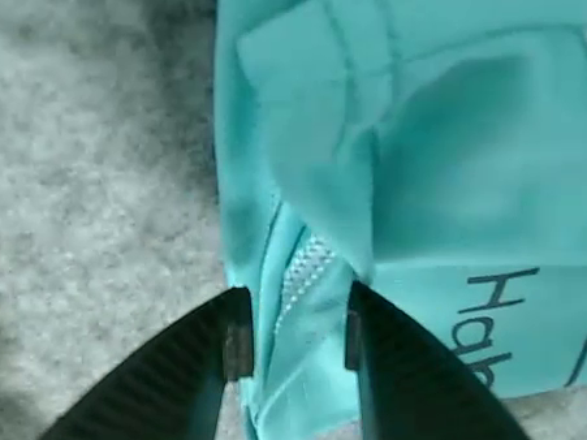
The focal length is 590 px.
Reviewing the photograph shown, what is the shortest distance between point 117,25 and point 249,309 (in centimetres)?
6.0

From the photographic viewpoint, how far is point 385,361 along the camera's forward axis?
106 millimetres

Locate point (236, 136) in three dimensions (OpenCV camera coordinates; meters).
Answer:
(-0.011, -0.016, 0.110)

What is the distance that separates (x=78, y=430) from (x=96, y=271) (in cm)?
5.1

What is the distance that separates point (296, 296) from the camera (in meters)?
0.137

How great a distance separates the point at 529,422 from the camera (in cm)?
22.9

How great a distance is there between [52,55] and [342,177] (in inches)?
2.16

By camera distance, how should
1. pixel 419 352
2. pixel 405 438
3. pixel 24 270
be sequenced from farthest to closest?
pixel 24 270 → pixel 419 352 → pixel 405 438

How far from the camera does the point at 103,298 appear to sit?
0.459 ft

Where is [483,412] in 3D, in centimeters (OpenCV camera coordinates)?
(2.9, 3.0, 9.2)

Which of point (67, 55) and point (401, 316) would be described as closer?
point (67, 55)

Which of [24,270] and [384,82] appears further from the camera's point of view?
[24,270]

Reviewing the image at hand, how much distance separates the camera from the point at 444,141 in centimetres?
11.7

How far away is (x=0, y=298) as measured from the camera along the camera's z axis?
0.441 ft

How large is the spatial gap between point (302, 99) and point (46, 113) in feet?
0.149

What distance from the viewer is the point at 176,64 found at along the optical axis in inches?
3.98

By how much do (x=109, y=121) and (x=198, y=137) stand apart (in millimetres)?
16

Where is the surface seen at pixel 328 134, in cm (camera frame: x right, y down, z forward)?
(0.6, -1.5, 10.6)

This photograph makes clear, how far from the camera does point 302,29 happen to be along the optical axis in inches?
3.86

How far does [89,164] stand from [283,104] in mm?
40

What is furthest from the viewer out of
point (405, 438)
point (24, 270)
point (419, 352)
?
point (24, 270)

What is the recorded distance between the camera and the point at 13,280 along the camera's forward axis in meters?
0.131

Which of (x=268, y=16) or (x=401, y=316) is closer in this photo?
(x=268, y=16)
